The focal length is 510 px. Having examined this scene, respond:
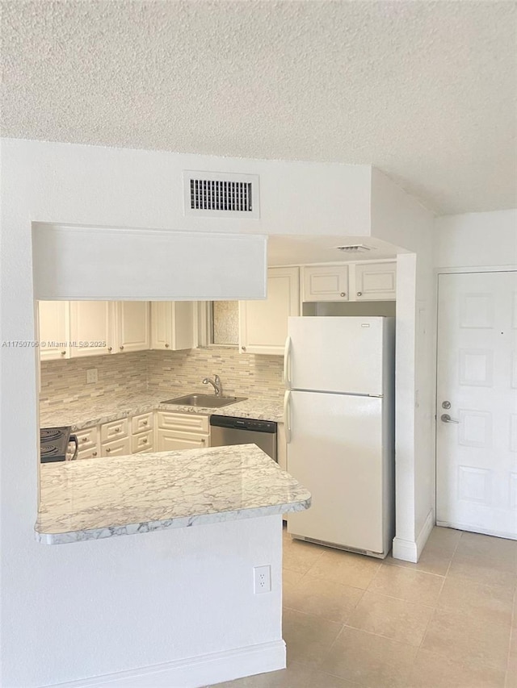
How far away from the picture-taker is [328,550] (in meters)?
3.52

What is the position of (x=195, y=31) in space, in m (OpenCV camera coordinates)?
(-0.15, -0.76, 1.23)

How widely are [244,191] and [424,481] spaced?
253cm

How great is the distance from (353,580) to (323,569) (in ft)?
0.70

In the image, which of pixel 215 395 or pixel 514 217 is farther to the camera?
pixel 215 395

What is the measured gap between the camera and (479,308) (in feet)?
12.1

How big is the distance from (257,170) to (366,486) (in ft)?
7.10

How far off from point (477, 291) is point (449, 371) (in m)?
0.62

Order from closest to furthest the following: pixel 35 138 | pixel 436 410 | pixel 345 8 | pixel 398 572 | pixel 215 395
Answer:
pixel 345 8
pixel 35 138
pixel 398 572
pixel 436 410
pixel 215 395

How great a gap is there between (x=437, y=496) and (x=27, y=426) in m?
3.12

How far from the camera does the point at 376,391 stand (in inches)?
129

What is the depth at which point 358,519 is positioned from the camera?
339cm

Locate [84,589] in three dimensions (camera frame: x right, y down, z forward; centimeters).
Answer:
(-72, 101, 210)

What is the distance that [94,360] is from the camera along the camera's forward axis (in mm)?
4500

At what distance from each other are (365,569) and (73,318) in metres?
2.74

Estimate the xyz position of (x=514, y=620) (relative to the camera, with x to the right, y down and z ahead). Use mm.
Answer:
(1362, 1471, 2705)

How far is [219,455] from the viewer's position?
2.67m

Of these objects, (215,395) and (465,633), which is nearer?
(465,633)

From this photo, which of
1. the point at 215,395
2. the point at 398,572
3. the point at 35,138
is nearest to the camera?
the point at 35,138

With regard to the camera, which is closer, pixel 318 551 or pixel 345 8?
pixel 345 8

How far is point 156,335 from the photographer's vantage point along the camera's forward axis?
4719 mm

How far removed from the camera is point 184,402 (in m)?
4.61

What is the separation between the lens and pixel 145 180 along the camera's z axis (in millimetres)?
2090
